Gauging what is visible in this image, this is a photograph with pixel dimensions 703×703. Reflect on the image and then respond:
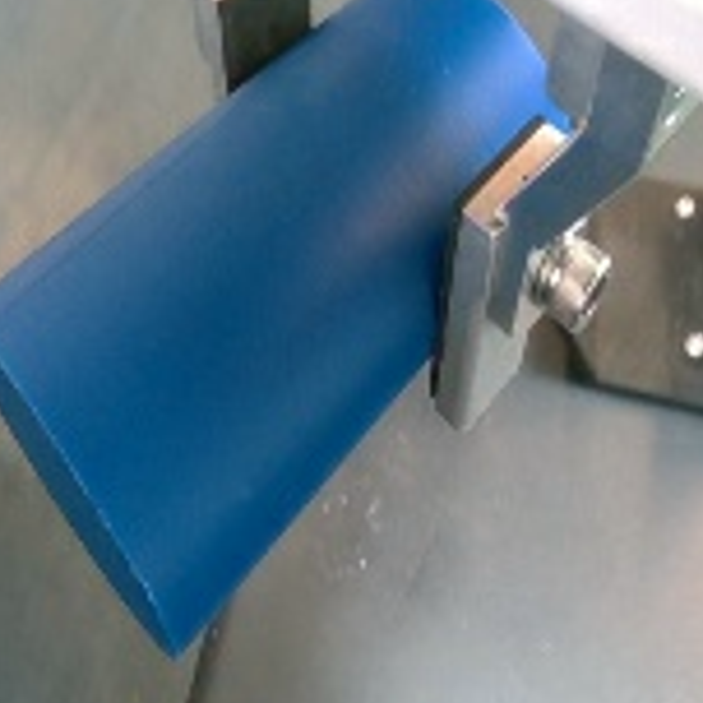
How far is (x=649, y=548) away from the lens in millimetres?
308

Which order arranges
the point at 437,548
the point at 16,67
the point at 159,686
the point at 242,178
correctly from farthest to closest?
the point at 437,548 → the point at 16,67 → the point at 159,686 → the point at 242,178

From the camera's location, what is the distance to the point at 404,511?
31.3 centimetres

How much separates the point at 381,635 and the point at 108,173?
178mm

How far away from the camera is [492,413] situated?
34.0 centimetres

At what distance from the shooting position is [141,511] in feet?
0.312

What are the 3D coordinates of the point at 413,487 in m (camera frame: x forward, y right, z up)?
(0.319, 0.027, -0.046)

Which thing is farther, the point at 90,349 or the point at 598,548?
the point at 598,548

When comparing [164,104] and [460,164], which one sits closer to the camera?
[460,164]

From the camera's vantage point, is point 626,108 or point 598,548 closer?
point 626,108

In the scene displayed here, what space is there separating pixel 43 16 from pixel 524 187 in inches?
9.83

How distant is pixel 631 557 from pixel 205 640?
0.179 m

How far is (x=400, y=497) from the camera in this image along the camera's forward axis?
0.316 metres

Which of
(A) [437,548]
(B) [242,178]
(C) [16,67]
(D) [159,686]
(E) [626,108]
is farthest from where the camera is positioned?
(A) [437,548]

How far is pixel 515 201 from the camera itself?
0.106 m

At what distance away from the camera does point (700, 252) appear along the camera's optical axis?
0.387 metres

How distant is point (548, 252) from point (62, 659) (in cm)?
19.2

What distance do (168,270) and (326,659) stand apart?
200 mm

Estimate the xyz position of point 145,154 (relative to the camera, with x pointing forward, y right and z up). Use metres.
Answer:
(0.310, -0.088, 0.063)

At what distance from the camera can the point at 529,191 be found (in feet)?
0.347

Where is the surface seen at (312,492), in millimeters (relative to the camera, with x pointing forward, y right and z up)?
(118, -6, -17)

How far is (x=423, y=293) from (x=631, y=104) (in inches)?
1.72

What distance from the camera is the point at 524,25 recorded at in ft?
1.632
